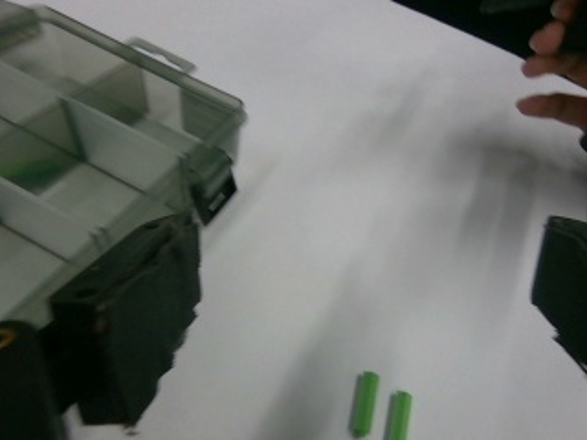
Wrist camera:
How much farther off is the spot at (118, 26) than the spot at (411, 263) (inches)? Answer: 3.5 inches
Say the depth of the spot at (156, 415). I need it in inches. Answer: 6.0 inches
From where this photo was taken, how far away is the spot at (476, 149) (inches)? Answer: 11.0 inches
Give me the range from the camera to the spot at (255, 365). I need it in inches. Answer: 6.6 inches
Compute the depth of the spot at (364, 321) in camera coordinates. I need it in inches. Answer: 7.3 inches
